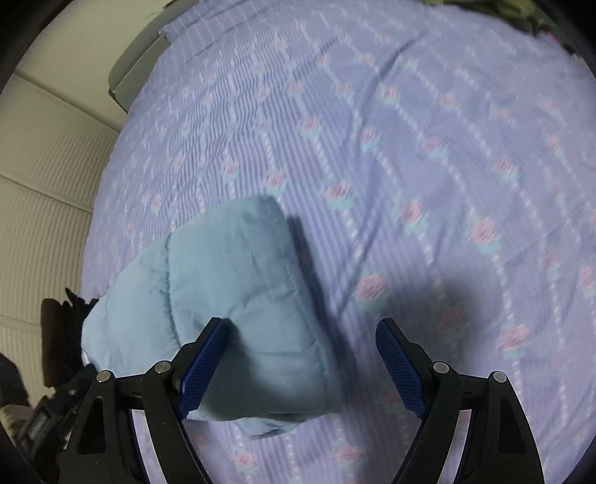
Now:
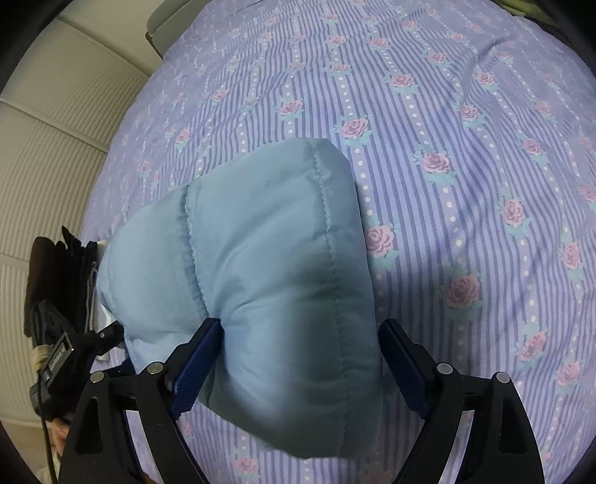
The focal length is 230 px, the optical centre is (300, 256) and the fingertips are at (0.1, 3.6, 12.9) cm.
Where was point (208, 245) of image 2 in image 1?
[189, 287]
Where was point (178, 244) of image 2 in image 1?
[166, 289]
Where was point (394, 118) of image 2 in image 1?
[304, 163]
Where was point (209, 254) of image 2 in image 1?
[190, 294]
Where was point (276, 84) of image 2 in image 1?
[219, 148]
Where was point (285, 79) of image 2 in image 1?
[225, 143]
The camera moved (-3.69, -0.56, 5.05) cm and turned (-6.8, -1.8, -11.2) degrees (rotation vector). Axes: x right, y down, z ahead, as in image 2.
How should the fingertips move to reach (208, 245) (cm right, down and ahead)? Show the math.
In image 1: (189, 287)
Lens distortion: too large to triangulate
Estimated depth: about 11.3 cm
Right of the camera: about -4.8 cm
Down from the camera: about -0.6 cm
From the fingertips = (right, down, depth) - fingertips = (-4.8, -0.6, 11.3) - (0.1, 3.6, 12.9) = (-4.9, -4.2, -1.6) cm
Would the fingertips close on that exact spot? no
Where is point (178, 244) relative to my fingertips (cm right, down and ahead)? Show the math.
In image 1: (166, 289)
Lens distortion: too large to triangulate
Estimated depth: about 11.8 cm
Right of the camera: about -7.0 cm
Down from the camera: about -0.7 cm
From the fingertips = (right, down, depth) - fingertips = (-7.0, -0.7, 11.8) - (0.1, 3.6, 12.9) = (-7.1, -4.3, -1.1) cm
Would the fingertips close on that exact spot? no
